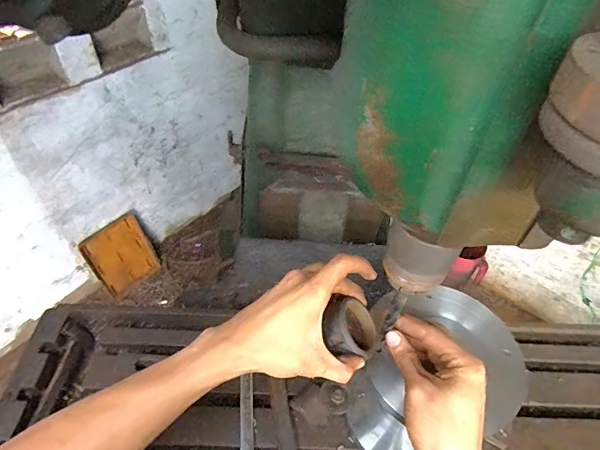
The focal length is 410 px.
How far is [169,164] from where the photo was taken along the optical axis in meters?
1.65

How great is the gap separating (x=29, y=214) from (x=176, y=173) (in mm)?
563

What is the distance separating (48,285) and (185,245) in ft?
1.81

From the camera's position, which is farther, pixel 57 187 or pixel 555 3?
pixel 57 187

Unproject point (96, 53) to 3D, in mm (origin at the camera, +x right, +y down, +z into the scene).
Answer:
(-622, -524, 1247)

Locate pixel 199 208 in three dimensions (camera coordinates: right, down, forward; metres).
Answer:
(-0.464, -0.076, 1.881)

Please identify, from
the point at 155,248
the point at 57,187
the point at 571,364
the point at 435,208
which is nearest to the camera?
the point at 435,208

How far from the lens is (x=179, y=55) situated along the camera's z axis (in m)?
1.40

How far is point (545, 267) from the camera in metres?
1.64

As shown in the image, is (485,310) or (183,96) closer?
(485,310)

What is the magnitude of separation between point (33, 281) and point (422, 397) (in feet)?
4.90

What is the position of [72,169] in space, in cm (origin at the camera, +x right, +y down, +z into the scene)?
(-74.3, -18.1, 133.0)

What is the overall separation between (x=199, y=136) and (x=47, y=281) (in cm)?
78.4

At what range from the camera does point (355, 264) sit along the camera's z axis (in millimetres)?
359

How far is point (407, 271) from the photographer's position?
0.952 feet

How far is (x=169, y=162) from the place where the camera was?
5.388 feet

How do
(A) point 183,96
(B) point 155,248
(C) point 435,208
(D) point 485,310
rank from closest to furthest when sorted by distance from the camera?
(C) point 435,208 → (D) point 485,310 → (A) point 183,96 → (B) point 155,248

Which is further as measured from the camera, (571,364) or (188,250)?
(188,250)

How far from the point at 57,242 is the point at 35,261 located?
0.293 ft

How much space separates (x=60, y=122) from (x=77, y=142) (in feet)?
0.28

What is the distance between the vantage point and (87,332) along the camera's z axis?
591mm

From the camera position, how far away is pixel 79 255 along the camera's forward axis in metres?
1.50

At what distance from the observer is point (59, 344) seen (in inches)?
22.91
